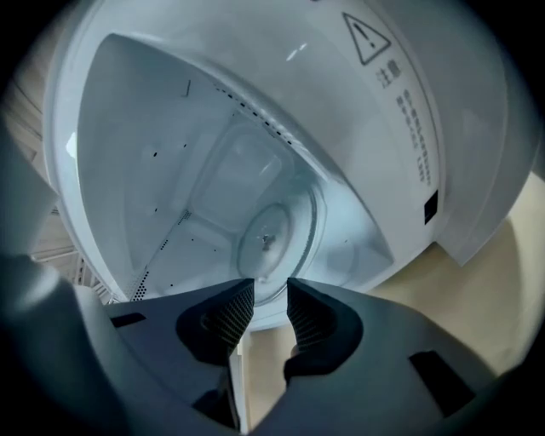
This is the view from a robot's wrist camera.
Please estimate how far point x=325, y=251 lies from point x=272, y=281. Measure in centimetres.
9.9 centimeters
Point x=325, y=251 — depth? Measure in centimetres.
13.3 centimeters
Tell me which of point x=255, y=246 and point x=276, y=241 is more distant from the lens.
point x=255, y=246
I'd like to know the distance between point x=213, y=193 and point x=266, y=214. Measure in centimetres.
13.9 centimeters
